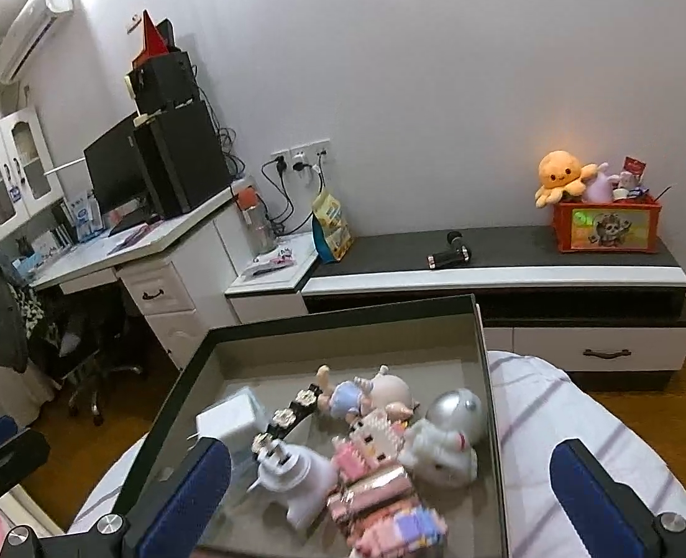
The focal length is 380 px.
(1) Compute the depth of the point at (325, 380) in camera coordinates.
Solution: approximately 0.301 m
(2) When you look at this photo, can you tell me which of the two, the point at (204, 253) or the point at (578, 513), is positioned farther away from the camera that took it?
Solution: the point at (204, 253)
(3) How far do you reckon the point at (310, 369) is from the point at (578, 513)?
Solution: approximately 0.318 m
